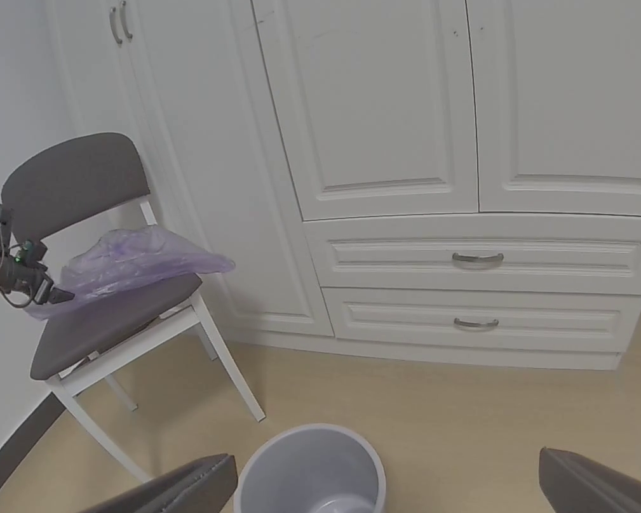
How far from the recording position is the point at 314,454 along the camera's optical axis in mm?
519

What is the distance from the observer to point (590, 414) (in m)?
0.551

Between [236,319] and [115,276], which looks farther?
[236,319]

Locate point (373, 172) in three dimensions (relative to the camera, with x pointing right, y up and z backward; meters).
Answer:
(0.106, 0.173, -0.663)

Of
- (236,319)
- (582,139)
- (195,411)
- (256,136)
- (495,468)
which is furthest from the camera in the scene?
(236,319)

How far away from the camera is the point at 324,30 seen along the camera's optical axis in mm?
565

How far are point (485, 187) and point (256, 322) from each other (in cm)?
79.5

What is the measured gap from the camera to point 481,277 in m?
0.660

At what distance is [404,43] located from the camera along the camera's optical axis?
52.1 cm

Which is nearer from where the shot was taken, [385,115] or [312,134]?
[385,115]

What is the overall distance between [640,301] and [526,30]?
0.610 m

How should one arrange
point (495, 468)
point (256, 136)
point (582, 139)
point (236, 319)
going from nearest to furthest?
point (582, 139)
point (495, 468)
point (256, 136)
point (236, 319)

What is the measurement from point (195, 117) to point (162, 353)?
90.8 cm

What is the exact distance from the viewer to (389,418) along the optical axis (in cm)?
73.7

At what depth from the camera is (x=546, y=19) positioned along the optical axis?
0.400m

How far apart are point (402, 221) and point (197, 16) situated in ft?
2.132

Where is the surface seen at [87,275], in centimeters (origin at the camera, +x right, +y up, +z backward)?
(-53.8, -3.0, -69.1)

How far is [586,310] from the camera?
0.580 meters

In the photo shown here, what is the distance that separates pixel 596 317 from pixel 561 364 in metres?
0.178

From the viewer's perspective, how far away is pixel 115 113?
2.876ft

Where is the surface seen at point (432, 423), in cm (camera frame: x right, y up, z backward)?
(25.8, -39.6, -68.8)

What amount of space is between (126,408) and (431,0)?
1.376 m

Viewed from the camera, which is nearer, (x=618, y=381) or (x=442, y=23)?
(x=442, y=23)
